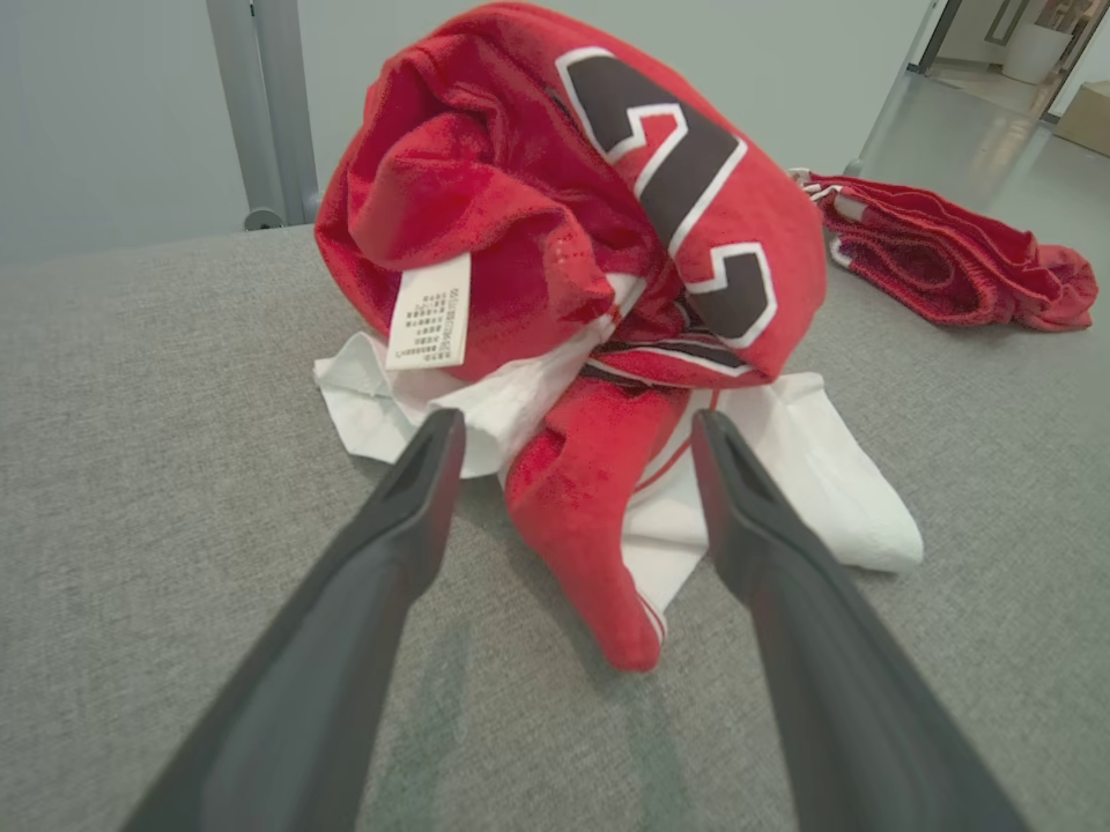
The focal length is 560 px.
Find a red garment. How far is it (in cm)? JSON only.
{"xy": [969, 269], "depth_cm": 28.1}
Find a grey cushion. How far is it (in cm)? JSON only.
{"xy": [95, 483], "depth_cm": 15.5}
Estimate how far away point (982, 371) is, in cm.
28.1
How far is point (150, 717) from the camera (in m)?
0.12
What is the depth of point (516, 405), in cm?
14.2
